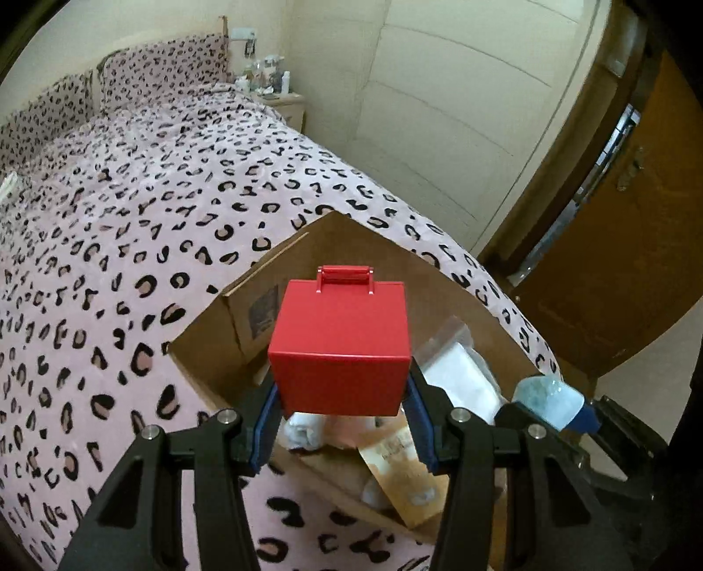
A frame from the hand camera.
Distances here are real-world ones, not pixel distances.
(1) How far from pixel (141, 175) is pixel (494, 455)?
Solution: Roughly 70.4 centimetres.
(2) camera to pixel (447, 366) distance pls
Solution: About 18.5 centimetres.
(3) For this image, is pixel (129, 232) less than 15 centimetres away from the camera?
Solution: no
